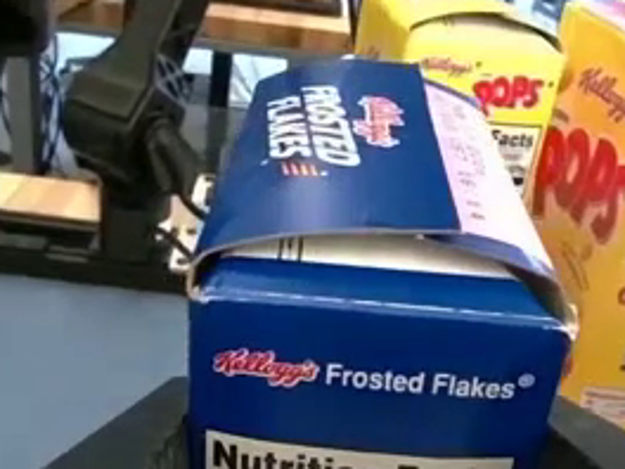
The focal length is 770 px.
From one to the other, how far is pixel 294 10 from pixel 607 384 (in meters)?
1.708

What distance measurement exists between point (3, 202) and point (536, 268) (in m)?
0.712

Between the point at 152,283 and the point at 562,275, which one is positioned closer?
the point at 562,275

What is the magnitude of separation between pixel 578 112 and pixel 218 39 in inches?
62.24

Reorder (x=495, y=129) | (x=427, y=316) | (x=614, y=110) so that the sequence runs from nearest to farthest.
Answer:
1. (x=427, y=316)
2. (x=495, y=129)
3. (x=614, y=110)

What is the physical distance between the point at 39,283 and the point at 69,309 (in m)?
0.048

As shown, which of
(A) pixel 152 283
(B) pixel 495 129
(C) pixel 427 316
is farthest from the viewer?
(A) pixel 152 283

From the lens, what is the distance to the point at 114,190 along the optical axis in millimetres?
592

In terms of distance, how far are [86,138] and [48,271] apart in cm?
12.2

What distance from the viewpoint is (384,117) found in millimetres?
103

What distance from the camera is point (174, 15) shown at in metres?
0.565

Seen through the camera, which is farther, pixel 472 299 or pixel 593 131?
pixel 593 131

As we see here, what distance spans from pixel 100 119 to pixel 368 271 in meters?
0.501

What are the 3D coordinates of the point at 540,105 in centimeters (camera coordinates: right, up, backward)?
(5.9, 3.3, -20.1)

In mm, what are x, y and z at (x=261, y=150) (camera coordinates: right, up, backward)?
(-7, 11, -99)

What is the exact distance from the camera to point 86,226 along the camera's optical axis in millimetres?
660

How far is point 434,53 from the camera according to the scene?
194 mm

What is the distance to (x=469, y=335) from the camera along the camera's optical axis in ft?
0.256

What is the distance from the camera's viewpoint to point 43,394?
1.603 ft

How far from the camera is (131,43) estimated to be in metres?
0.562

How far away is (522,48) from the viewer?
0.645 feet

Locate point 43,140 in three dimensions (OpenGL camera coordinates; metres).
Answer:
(-0.629, 0.217, -1.797)

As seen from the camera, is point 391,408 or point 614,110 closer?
point 391,408
